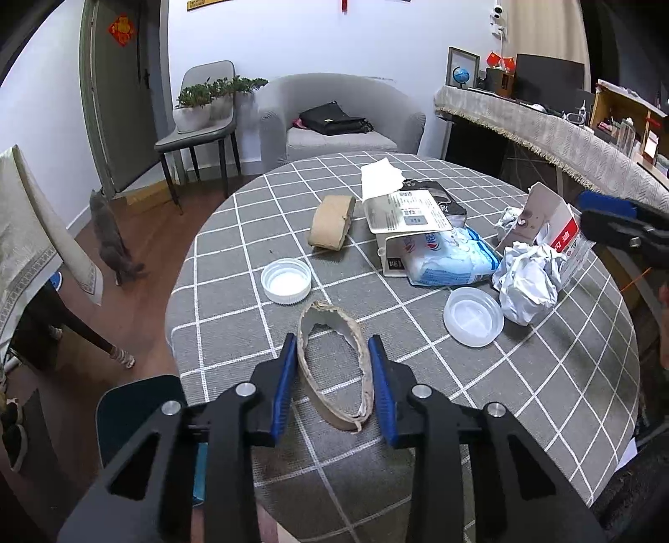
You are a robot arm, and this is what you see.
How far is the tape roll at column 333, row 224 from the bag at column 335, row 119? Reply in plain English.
The straight-line distance between the tape roll at column 333, row 224 and the bag at column 335, row 119 is 117.6 cm.
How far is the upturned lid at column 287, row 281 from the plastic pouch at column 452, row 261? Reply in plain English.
The straight-line distance between the upturned lid at column 287, row 281 and the plastic pouch at column 452, row 261 is 10.8 cm.
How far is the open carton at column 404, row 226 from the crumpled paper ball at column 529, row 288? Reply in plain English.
The straight-line distance between the open carton at column 404, row 226 and the crumpled paper ball at column 529, row 288 is 8.6 cm.
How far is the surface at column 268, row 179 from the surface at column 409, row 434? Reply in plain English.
The straight-line distance between the surface at column 268, row 179 and the surface at column 409, row 434 is 28.9 cm.
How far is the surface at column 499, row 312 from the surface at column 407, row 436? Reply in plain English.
The straight-line distance between the surface at column 499, row 312 and the surface at column 407, row 436 is 12.3 cm.
